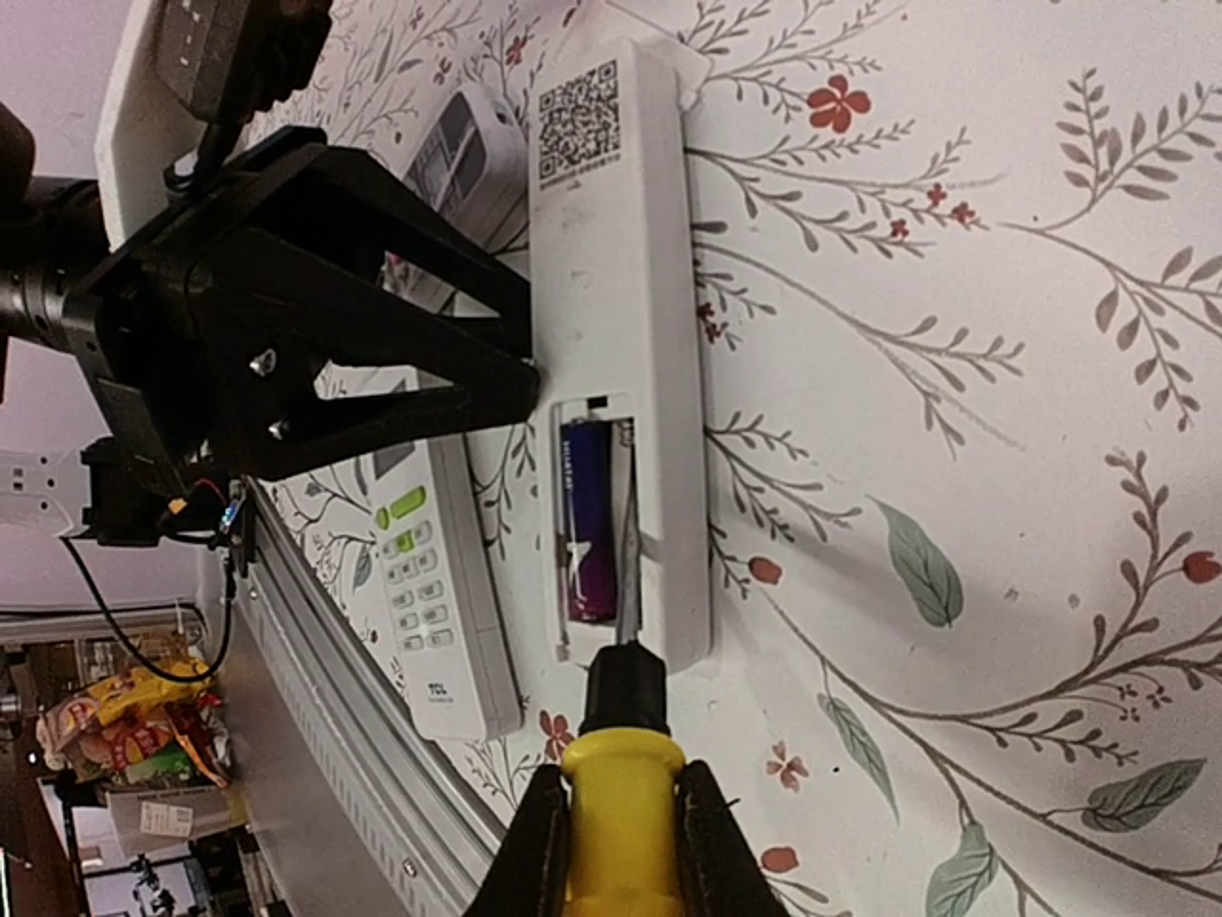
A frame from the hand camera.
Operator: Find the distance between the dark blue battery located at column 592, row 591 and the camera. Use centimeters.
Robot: ~14.1 centimeters.
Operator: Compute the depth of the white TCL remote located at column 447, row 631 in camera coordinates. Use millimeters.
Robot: ~198 millimeters.
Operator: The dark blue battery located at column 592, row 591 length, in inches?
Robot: ~1.7 inches.
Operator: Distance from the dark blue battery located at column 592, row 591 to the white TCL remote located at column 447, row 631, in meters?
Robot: ~0.079 meters.
